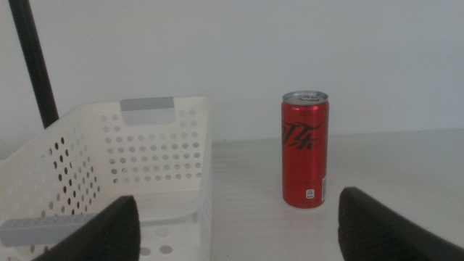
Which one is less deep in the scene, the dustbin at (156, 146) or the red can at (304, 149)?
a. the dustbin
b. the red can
b
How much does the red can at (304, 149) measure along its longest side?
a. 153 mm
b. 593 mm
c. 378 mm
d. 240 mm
a
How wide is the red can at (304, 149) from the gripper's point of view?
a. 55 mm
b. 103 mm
a
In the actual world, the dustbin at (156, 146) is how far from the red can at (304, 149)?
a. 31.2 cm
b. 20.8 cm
b
